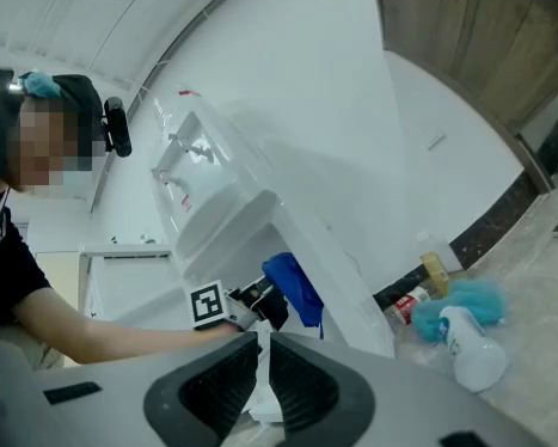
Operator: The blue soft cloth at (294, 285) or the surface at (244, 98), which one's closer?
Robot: The blue soft cloth at (294, 285)
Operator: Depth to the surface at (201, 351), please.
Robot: 6.4 cm
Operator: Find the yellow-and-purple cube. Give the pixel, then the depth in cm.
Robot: Not in view
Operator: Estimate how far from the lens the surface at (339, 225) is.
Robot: 57.6 cm
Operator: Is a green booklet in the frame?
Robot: No
